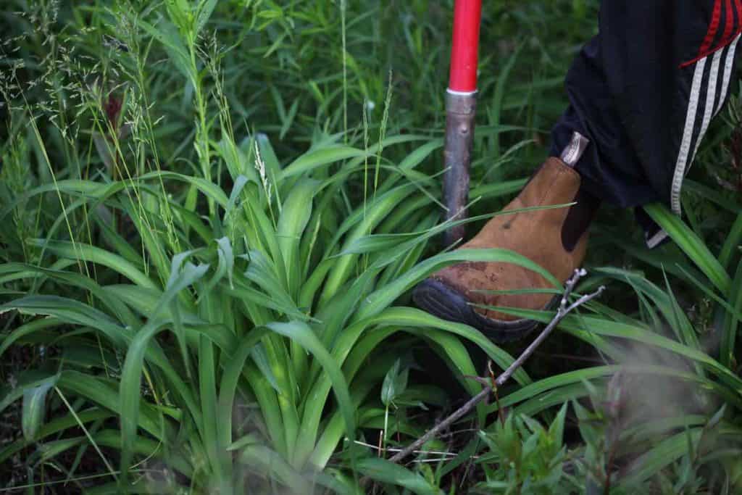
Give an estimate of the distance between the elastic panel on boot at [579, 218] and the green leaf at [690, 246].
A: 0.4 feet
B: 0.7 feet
A
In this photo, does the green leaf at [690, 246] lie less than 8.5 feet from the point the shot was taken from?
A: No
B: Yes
B
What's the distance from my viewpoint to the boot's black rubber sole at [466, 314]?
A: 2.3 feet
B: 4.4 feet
B
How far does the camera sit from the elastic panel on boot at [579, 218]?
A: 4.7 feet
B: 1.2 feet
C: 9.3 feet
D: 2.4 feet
A
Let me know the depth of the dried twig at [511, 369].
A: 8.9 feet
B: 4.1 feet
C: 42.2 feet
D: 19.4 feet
B
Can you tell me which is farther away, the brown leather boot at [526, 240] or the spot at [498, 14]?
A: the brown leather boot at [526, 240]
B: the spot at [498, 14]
B
